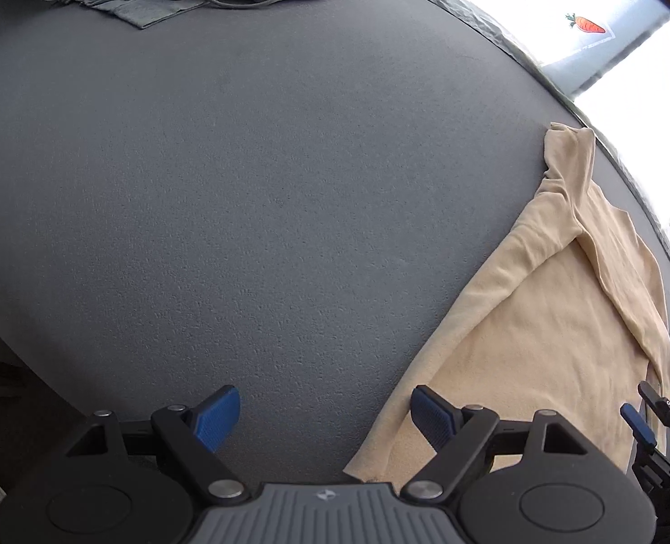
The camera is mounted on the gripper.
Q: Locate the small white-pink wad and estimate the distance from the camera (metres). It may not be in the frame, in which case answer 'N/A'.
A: N/A
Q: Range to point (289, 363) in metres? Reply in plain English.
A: I'd say 0.186 m.
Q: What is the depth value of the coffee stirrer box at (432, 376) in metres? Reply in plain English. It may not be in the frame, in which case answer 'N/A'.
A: N/A
